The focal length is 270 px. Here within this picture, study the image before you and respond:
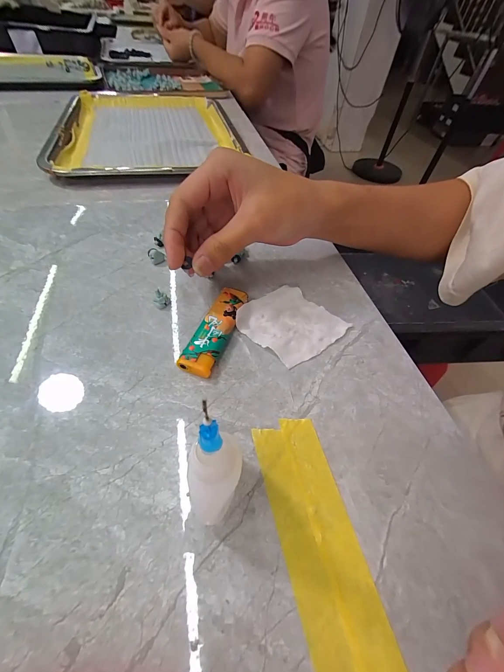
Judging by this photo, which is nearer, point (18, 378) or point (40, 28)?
point (18, 378)

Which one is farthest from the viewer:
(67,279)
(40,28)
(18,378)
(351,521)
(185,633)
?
(40,28)

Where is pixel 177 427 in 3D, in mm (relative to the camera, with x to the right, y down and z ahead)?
(-43, 53, 156)

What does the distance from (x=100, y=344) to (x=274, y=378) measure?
12.3cm

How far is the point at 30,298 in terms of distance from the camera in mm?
208

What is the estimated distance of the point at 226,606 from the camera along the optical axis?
0.367 feet

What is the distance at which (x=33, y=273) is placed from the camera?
22.4cm

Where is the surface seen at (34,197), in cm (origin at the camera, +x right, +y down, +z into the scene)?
(-24.0, -15.2, 29.7)

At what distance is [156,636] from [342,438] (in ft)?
0.395

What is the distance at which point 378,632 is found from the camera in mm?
110

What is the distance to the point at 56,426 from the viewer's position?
5.95 inches

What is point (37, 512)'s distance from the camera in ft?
0.416

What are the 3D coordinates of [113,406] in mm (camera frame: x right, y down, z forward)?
(-83, 42, 161)

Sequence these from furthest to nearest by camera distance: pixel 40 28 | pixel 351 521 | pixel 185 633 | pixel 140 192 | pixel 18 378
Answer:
pixel 40 28 → pixel 140 192 → pixel 18 378 → pixel 351 521 → pixel 185 633

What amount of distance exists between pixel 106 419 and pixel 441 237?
1.070ft

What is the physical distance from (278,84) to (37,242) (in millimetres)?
775

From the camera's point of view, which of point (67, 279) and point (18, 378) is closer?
point (18, 378)

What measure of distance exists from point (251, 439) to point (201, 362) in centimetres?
5.6

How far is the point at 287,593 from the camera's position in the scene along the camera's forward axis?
11.6cm

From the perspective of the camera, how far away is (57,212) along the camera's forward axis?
0.930 ft

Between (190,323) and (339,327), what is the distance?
0.115m

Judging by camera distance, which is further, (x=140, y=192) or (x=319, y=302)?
(x=140, y=192)

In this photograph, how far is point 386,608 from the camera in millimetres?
115
